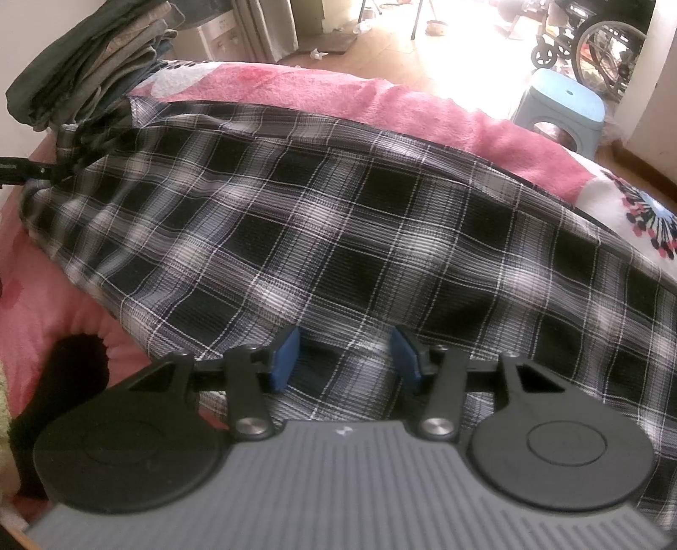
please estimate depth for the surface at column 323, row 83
26.8 cm.
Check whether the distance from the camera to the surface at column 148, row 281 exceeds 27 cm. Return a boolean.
False
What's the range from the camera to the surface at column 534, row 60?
115.4 cm.
